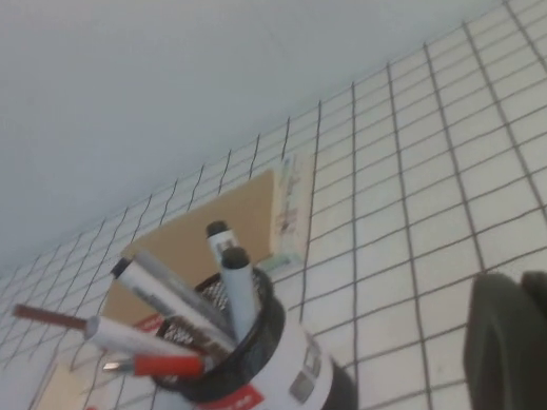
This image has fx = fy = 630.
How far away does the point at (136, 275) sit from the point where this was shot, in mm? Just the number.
386
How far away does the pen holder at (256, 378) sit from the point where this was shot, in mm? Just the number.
345
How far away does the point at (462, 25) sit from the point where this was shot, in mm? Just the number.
716
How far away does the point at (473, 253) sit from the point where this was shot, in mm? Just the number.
431
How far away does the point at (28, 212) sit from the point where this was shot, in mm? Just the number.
982
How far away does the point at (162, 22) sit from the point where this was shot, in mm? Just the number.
763
